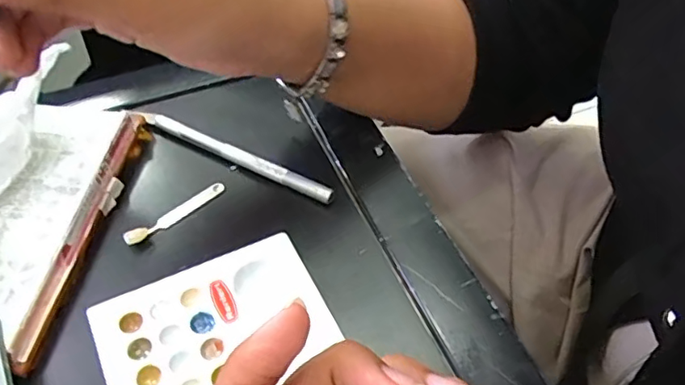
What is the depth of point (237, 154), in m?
0.295
